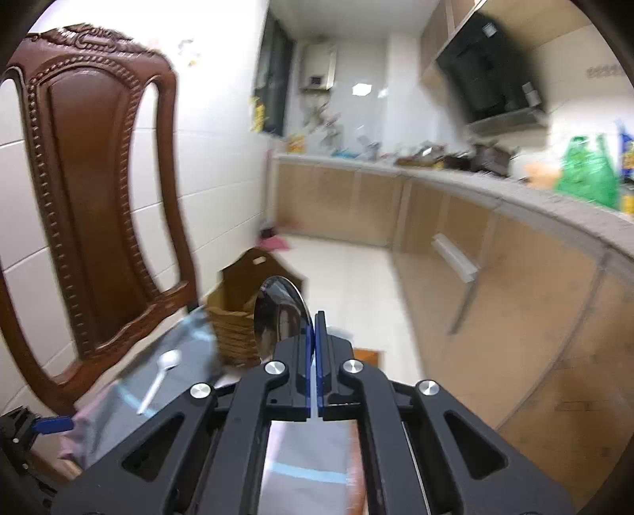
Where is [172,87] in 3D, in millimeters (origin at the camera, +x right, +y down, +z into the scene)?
(-285, -343, 338)

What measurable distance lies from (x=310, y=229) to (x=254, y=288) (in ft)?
6.596

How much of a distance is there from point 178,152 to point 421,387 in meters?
1.136

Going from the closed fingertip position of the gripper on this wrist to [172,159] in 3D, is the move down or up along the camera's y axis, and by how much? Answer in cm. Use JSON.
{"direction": "up", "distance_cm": 22.4}

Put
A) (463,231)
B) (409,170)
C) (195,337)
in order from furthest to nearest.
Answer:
(409,170)
(463,231)
(195,337)

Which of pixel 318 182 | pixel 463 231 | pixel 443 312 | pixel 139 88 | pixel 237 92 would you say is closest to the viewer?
pixel 139 88

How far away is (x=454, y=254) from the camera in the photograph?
0.762 m

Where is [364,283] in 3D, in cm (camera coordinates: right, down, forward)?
(34.7, 17.4, 163.7)

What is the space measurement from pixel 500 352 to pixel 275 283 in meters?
0.586

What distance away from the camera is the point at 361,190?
6.959ft

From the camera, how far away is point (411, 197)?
1.528 metres

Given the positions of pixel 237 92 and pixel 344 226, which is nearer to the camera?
pixel 237 92

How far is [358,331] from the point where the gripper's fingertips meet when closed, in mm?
1096

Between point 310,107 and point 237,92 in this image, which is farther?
point 310,107

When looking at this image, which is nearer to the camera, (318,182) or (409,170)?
(409,170)

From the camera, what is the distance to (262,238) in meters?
2.027

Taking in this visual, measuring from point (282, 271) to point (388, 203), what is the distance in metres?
1.966

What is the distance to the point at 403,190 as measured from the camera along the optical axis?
181.0cm

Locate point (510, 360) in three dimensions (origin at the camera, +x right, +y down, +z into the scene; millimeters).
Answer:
(436, 228, 373)

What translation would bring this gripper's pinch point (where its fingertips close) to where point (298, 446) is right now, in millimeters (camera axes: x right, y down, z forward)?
(-21, 208, 118)

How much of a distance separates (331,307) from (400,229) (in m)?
0.895

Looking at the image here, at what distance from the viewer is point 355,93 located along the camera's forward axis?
217.8 cm

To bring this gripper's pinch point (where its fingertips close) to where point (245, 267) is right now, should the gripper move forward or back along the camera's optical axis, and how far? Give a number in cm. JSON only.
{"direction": "forward", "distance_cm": 24.5}

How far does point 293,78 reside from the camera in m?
2.208

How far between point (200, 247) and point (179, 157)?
1.632 ft

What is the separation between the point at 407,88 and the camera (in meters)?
1.817

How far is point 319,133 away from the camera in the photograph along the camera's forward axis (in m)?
2.438
